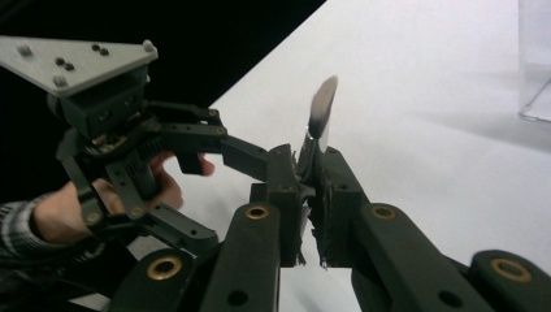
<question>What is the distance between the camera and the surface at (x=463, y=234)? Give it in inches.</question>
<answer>7.2 inches or so.</answer>
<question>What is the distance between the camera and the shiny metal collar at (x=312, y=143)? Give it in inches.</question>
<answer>3.5 inches or so.</answer>
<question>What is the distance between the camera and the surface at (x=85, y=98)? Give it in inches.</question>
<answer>6.8 inches or so.</answer>
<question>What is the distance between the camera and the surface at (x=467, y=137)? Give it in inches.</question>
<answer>8.8 inches or so.</answer>
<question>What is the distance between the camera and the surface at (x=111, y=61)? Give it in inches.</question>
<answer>6.9 inches or so.</answer>
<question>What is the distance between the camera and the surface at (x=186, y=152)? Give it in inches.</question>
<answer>8.5 inches or so.</answer>
